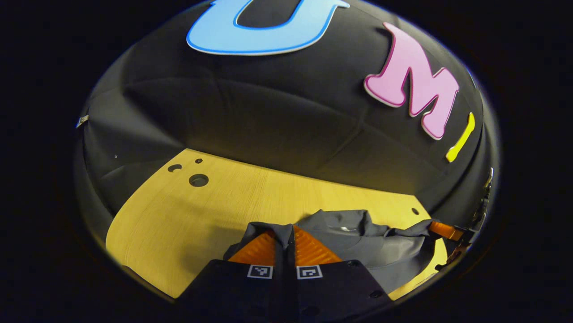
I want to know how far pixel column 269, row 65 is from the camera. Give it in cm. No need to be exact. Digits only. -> 19
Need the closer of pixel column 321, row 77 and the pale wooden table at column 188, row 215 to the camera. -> pixel column 321, row 77
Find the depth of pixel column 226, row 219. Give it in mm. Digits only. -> 271
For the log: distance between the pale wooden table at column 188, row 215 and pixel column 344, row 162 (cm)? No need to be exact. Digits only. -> 42
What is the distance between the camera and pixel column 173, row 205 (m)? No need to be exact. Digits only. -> 0.24
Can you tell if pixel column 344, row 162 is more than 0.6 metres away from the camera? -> No.
